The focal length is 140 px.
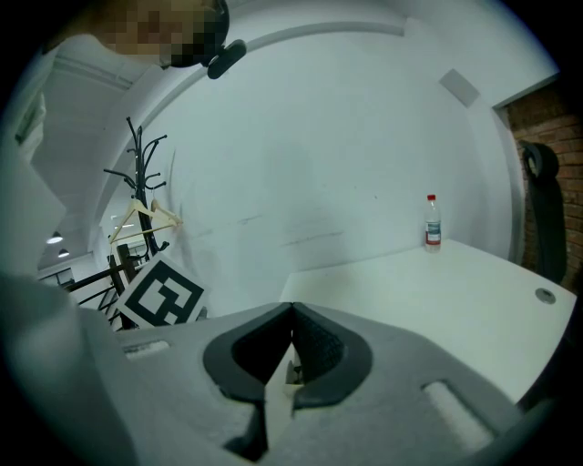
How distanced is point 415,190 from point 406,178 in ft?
0.22

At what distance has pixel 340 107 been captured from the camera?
1.542 ft

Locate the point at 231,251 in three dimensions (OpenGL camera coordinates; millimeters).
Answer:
(-318, -108, -678)

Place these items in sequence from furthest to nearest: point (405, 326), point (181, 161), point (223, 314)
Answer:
point (223, 314)
point (181, 161)
point (405, 326)

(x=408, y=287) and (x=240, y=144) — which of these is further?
(x=240, y=144)

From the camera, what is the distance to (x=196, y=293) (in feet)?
0.34

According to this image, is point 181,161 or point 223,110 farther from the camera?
point 181,161

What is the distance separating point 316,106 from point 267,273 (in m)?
0.83

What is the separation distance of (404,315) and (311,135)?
0.69m

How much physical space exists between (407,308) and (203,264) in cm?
95.3

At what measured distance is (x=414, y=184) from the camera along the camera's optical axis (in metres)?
0.47

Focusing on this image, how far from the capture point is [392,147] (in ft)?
1.51

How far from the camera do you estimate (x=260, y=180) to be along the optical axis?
590mm

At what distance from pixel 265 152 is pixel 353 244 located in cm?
56.3

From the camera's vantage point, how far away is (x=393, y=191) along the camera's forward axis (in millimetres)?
492

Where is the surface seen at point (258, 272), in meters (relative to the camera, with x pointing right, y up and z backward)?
(-0.175, -0.211, -0.667)

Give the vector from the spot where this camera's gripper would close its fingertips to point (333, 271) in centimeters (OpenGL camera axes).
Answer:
(17.5, -11.4, -43.3)

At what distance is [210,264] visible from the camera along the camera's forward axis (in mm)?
724

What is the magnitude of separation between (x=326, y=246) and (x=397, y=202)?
0.36 meters

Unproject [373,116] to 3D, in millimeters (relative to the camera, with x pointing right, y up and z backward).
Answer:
(358, 505, -450)

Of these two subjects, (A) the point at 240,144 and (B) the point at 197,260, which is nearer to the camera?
(A) the point at 240,144

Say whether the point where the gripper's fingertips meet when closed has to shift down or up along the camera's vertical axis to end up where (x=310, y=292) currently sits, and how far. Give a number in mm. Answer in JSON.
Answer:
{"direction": "down", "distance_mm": 157}

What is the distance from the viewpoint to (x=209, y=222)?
2.225 feet

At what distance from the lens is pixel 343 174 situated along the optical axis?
0.52m

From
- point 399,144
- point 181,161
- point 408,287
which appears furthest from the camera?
point 181,161

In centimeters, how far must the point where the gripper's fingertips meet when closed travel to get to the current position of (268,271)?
57.8

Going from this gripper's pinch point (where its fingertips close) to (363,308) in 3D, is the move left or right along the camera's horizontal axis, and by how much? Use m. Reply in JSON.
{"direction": "right", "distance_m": 0.190}
